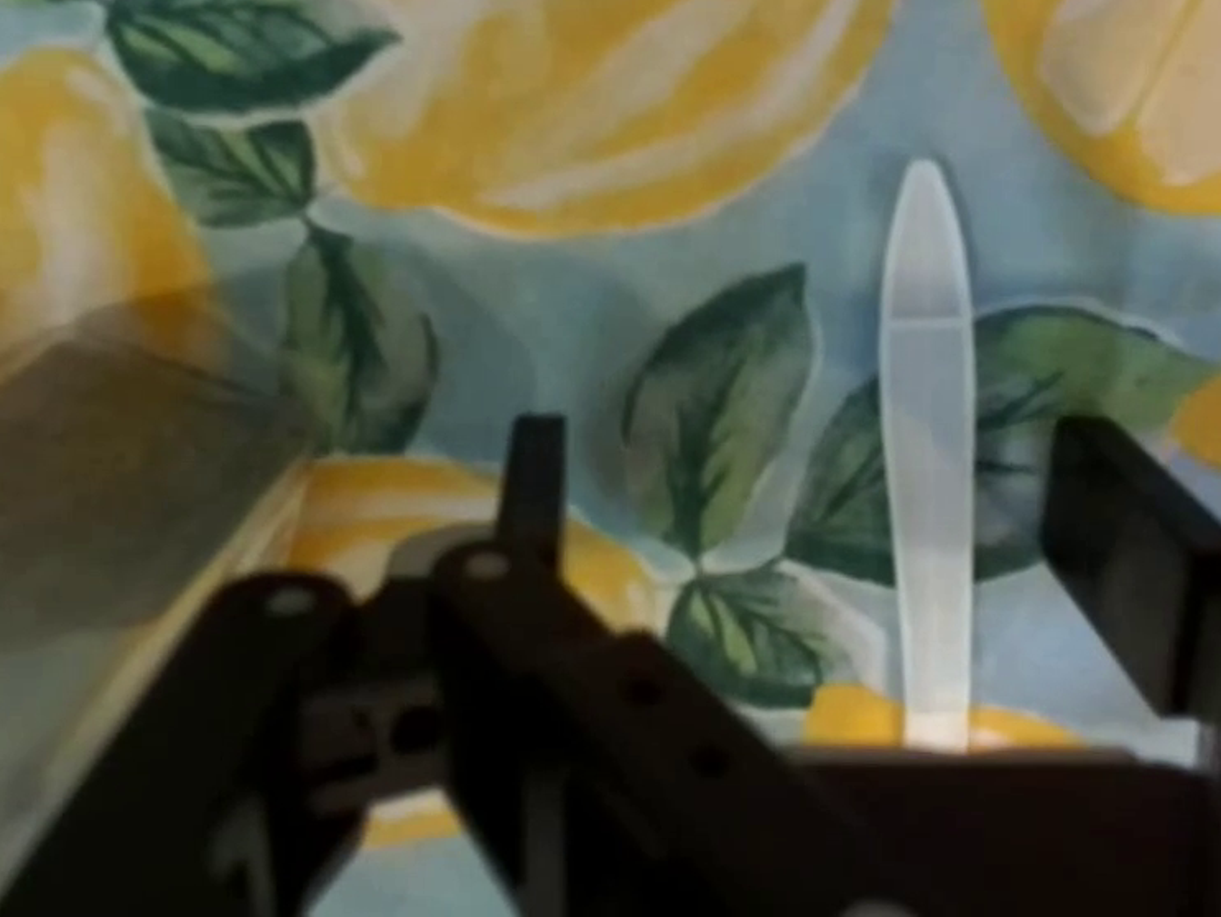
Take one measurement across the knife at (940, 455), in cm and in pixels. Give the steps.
True size ≈ 1.2 cm
Edge pixels: (884, 455), (974, 455)
Size in pixels = 974 − 884 = 90 px
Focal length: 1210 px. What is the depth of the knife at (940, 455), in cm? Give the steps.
Depth = focal length × true size ÷ size in pixels = 1210 × 1.2 ÷ 90 = 16.1 cm
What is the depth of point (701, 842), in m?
0.077
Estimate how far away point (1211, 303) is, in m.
0.154
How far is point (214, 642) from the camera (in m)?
0.106
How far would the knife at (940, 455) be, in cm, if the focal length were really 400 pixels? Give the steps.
Depth = focal length × true size ÷ size in pixels = 400 × 1.2 ÷ 90 = 5.3 cm
